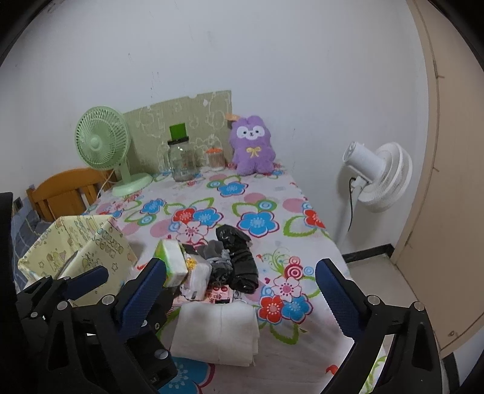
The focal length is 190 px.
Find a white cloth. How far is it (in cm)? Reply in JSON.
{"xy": [210, 333], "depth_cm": 15.8}
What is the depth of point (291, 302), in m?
0.20
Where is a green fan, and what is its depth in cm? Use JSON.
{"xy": [103, 138], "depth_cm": 41.5}
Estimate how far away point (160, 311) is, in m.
0.10
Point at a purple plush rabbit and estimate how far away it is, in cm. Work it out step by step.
Location: (249, 140)
Edge pixels: (234, 149), (270, 142)
Apparent size = √((270 − 234)² + (149 − 142)²) = 37 px
True size ≈ 11.8 cm
Distance = focal length × true size ÷ apparent size = 190 × 11.8 ÷ 37 = 60.6 cm
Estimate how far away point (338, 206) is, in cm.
82.4
